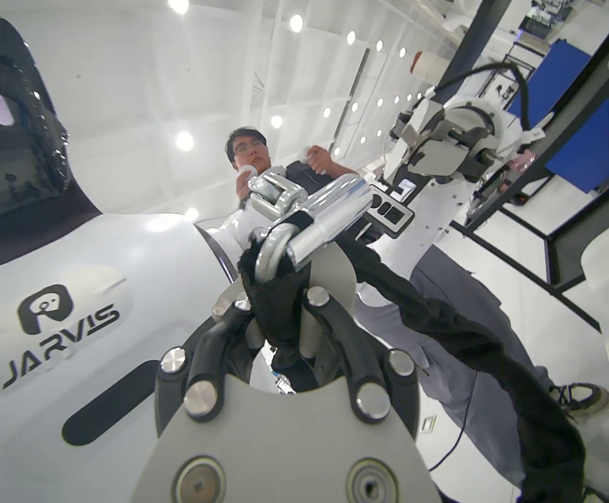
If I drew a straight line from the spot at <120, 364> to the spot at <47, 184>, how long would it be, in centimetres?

approximately 23.3 centimetres

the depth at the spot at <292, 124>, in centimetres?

approximately 418.2 centimetres

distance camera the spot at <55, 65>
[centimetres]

approximately 216.1 centimetres

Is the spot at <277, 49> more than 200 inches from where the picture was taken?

no

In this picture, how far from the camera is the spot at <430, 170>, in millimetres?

approximately 156 millimetres

